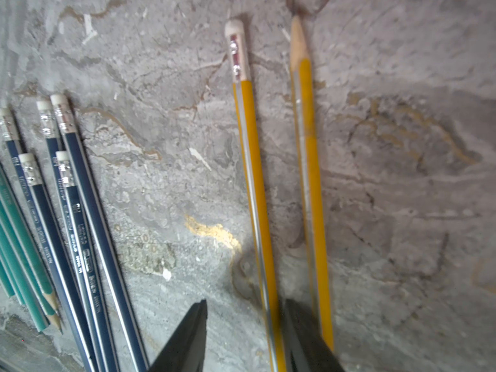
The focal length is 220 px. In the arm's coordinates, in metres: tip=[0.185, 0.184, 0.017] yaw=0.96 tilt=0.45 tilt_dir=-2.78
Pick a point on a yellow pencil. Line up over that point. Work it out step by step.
Yellow pencil: at (234, 28)
Going straight down, the gripper lands at: (256, 299)
Error right in the image ≈ -0.010 m
Error up in the image ≈ 0.108 m
Image right, in the arm's axes = (cos(yaw), sin(yaw)) = (cos(0.96), sin(0.96)) = (0.574, 0.819)
Image up, in the arm's axes = (-sin(yaw), cos(yaw)) = (-0.819, 0.574)
Move = error right × image right + error up × image up = -0.010 × (0.574, 0.819) + 0.108 × (-0.819, 0.574) = (-0.094, 0.054) m
Target = tip + move = (0.185, 0.184) + (-0.094, 0.054) = (0.091, 0.238) m
Distance to move = √((-0.094)² + 0.054²) = 0.108 m
Lined up before moving (within 0.02 m)? 0.108 ≥ 0.02, so no
